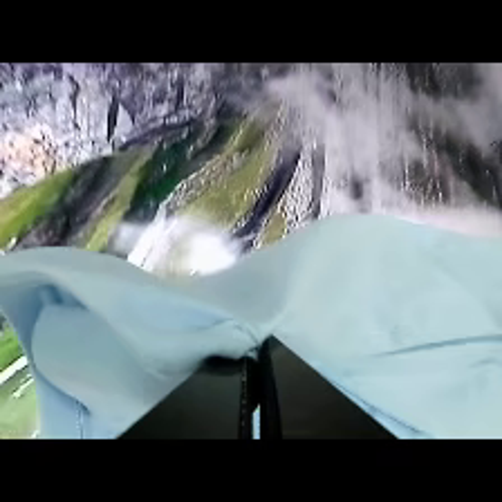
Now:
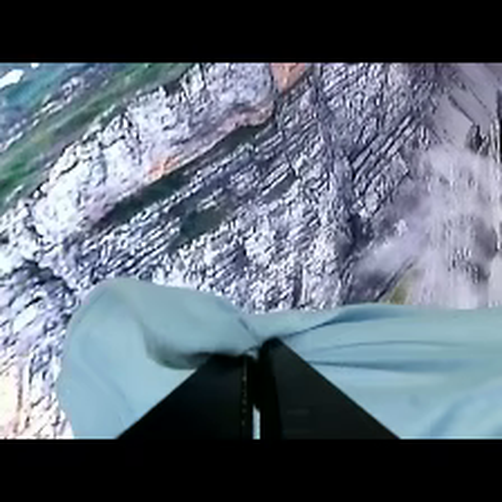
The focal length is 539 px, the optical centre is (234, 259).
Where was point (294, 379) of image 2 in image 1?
on the gripper
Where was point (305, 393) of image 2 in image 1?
on the gripper
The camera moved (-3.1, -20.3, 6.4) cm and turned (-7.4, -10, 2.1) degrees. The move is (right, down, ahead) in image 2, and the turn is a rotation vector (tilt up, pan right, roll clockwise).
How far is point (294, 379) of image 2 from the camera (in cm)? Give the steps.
In image 1: it moves with the camera, so can't triangulate
Depth by eye ≈ 14.0 cm
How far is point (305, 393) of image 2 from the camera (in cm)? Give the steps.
In image 1: it moves with the camera, so can't triangulate
Depth by eye ≈ 13.4 cm
